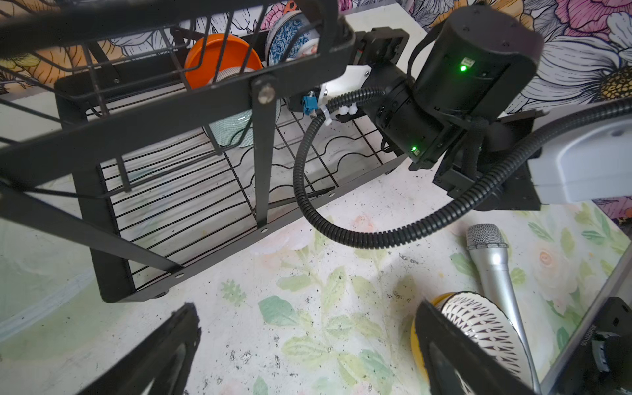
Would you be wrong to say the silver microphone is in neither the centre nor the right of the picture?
yes
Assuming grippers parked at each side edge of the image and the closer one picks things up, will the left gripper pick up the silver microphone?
no
